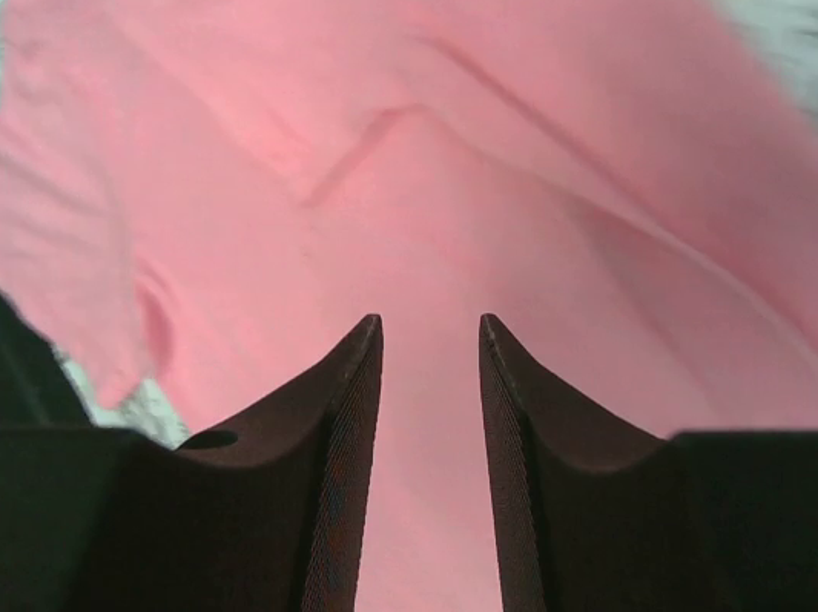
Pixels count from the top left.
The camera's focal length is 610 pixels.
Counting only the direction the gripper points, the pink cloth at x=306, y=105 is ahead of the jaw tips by 14 cm.
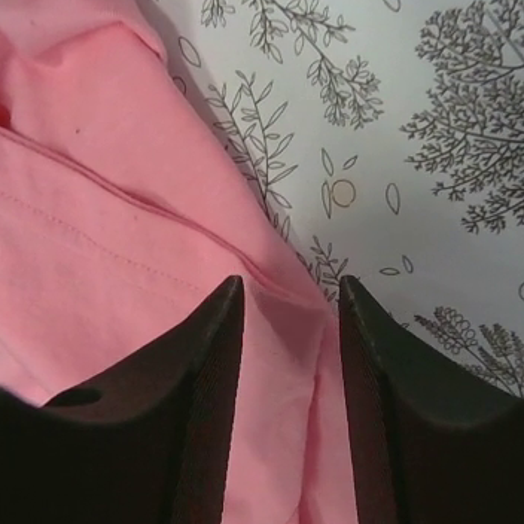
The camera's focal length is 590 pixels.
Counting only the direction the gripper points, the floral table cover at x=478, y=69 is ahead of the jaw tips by 4 cm.
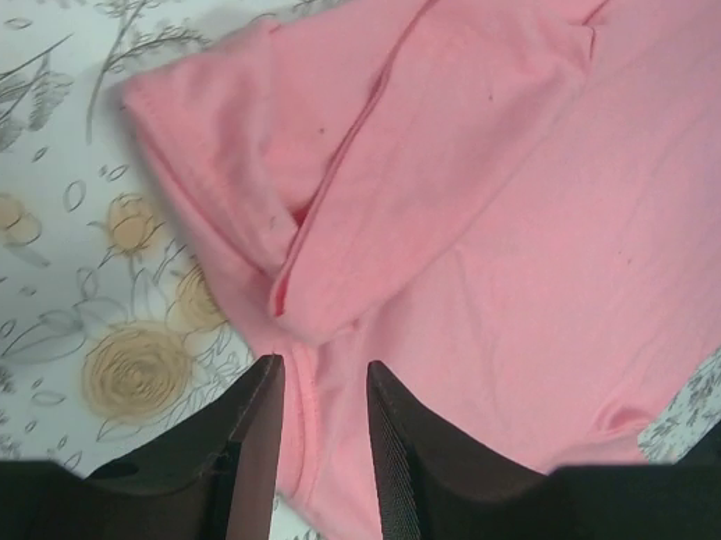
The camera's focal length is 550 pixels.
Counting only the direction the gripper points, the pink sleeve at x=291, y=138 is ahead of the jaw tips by 8 cm.
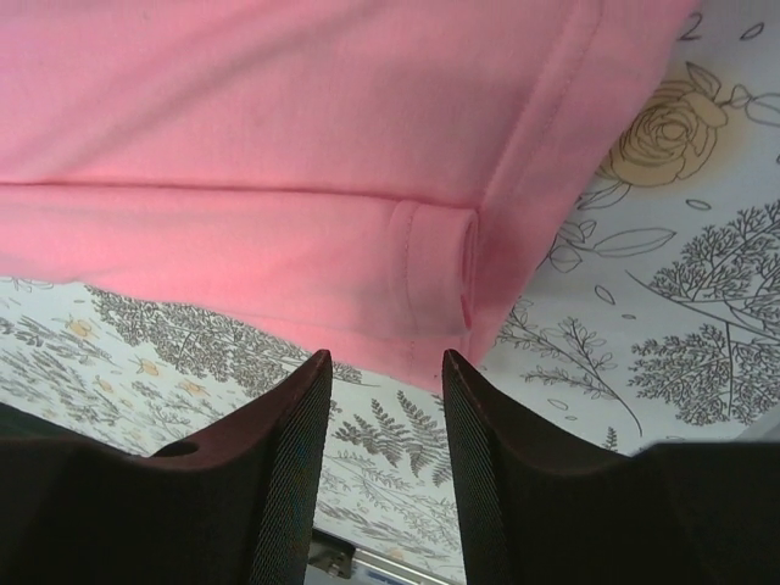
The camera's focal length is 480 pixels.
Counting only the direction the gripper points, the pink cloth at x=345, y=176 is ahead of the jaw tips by 4 cm.
